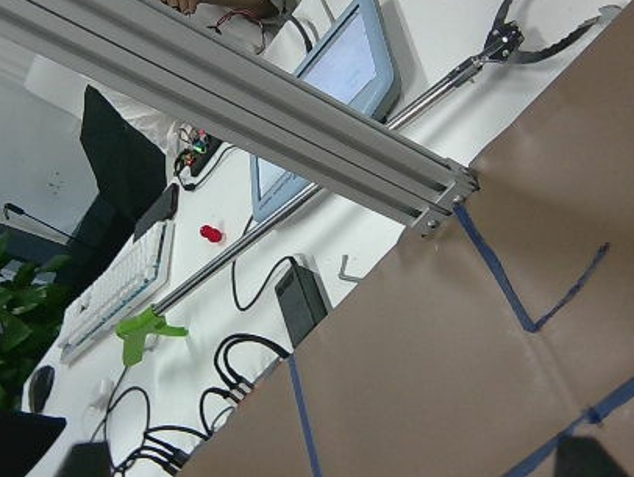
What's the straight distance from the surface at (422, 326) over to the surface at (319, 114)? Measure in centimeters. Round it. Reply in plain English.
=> As the crow flies, the surface at (422, 326) to the surface at (319, 114) is 20 centimeters.
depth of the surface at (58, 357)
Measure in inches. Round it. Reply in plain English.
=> The z-distance from the camera to the surface at (58, 357) is 63 inches.
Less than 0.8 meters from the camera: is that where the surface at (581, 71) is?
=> yes
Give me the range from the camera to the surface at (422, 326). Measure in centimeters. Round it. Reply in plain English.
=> The surface at (422, 326) has a depth from the camera of 61 centimeters.
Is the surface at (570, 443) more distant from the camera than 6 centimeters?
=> yes
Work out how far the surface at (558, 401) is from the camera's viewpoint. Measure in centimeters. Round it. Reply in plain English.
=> The estimated depth of the surface at (558, 401) from the camera is 49 centimeters.
